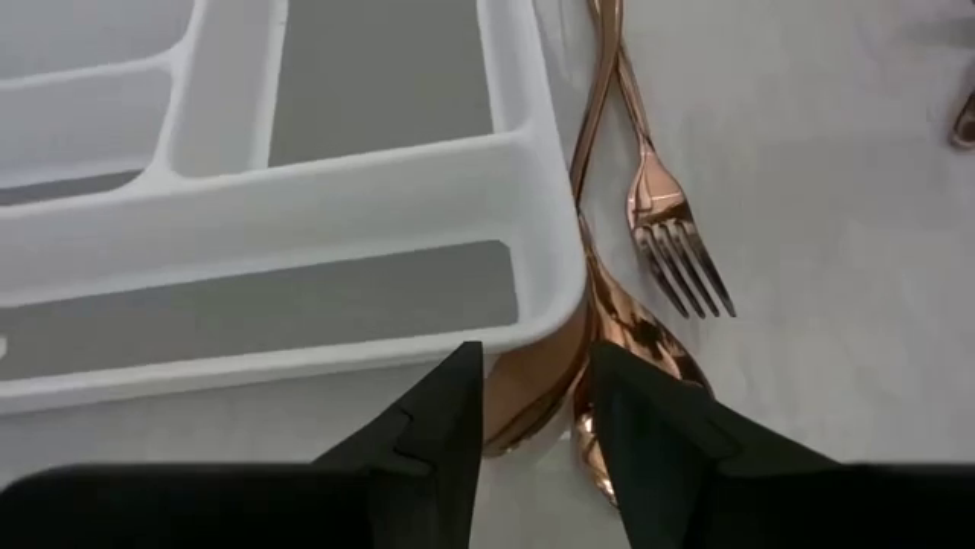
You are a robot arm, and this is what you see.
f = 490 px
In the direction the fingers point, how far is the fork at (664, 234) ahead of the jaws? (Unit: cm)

Roughly 7.1 cm ahead of the tips.

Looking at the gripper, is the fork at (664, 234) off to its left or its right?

Right, that's it.

